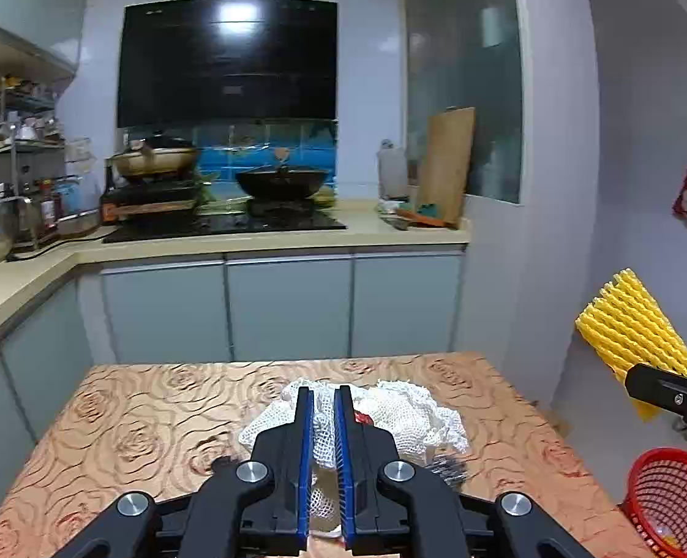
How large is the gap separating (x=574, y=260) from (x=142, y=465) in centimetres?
115.9

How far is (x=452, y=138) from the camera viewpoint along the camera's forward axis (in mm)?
1166

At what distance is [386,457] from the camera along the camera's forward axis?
86mm

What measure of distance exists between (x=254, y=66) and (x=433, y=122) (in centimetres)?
69.8

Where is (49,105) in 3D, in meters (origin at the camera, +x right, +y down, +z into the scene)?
(-1.099, -0.699, 1.003)

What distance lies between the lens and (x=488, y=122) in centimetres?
101.1

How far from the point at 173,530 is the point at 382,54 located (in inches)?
68.70

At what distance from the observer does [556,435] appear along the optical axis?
0.40 m

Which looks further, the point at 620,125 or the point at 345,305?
the point at 620,125

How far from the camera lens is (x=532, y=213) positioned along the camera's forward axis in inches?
35.30

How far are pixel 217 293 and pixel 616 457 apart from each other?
163.0 cm

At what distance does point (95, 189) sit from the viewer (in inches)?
47.12

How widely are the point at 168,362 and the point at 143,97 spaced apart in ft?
3.16

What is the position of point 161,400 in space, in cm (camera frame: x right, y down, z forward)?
(-24.5, 16.2, 44.9)

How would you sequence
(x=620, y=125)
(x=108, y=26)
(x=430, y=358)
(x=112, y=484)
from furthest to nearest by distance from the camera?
(x=620, y=125), (x=108, y=26), (x=430, y=358), (x=112, y=484)

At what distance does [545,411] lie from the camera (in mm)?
1113

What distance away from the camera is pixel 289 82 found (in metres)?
1.29

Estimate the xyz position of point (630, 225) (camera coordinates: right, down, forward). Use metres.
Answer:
(1.696, -0.352, 1.738)

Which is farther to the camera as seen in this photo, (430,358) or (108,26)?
(108,26)

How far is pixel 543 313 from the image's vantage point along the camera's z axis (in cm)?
101.0

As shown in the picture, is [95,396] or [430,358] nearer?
[95,396]

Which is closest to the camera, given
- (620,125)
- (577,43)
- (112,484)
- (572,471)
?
(112,484)

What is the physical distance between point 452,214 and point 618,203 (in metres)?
1.49
